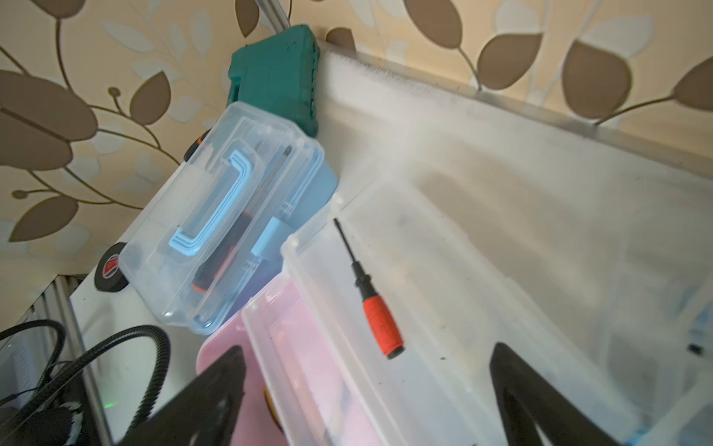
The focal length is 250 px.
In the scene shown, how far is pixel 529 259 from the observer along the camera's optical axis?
28.0 centimetres

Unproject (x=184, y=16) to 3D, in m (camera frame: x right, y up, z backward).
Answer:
(-0.331, 0.362, -0.474)

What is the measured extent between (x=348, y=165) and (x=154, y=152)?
455 mm

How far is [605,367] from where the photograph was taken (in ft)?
0.76

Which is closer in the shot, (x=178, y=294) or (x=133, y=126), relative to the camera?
(x=178, y=294)

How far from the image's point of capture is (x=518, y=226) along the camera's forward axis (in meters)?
0.29

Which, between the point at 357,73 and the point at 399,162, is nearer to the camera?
the point at 399,162

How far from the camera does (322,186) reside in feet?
1.18

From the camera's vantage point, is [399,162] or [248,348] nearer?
[248,348]

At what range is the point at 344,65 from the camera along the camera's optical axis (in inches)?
19.08

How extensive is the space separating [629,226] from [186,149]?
0.78m

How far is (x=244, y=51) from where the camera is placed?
526 mm

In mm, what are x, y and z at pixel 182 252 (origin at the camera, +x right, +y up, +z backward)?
(-213, -36, -302)

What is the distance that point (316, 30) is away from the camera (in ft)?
1.76

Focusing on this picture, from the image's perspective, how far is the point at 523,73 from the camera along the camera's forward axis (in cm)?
33.9

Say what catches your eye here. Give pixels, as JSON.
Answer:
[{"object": "black tape roll", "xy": [112, 266]}]

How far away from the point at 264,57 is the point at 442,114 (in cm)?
36.5

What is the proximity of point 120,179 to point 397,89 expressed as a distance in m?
0.59
